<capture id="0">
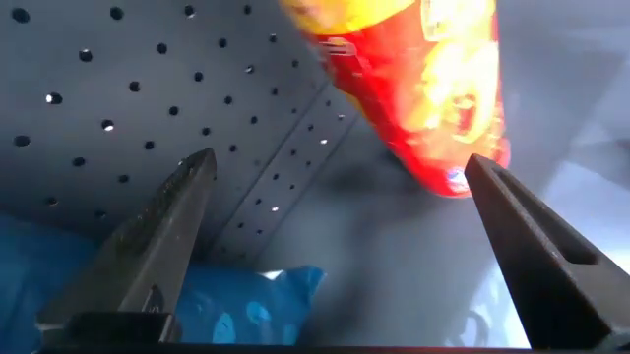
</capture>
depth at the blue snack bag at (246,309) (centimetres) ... 19.3
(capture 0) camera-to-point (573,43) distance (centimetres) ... 24.1
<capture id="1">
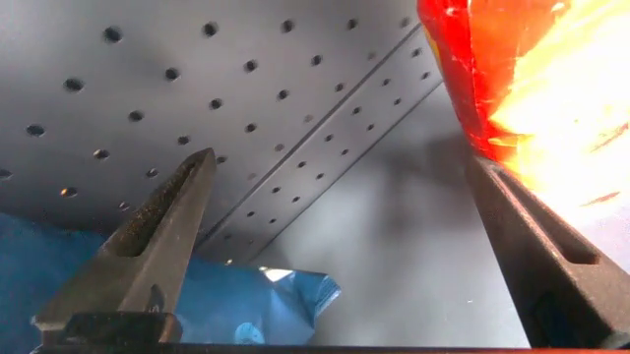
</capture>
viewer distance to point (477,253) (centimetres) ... 18.1
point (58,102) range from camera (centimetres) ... 12.0
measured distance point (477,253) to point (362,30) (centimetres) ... 13.5
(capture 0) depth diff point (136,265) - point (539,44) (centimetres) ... -17.9
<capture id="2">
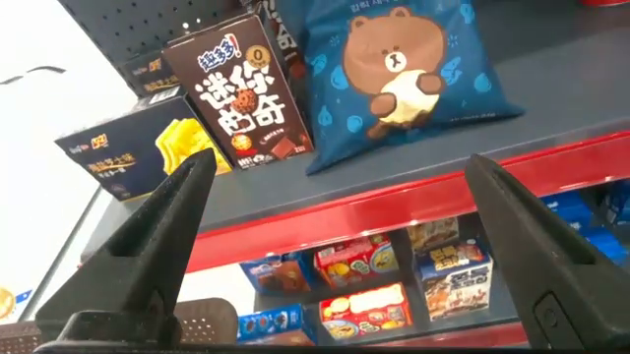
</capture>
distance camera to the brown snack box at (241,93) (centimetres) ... 29.5
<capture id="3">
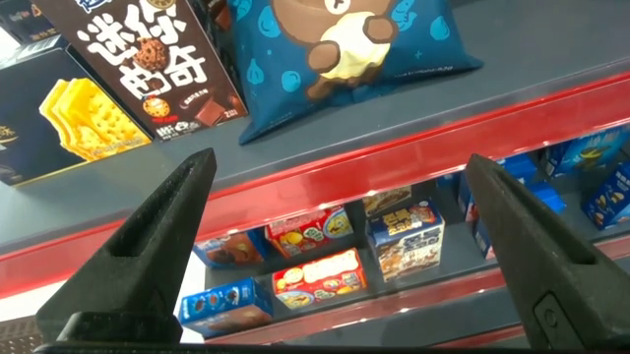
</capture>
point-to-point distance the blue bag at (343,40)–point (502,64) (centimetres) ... 13.5
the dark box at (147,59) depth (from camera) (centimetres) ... 23.5
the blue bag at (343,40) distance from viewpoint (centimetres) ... 21.4
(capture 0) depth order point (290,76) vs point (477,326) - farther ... point (290,76)
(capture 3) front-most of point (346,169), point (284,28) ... point (284,28)
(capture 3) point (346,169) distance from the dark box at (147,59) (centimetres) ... 16.8
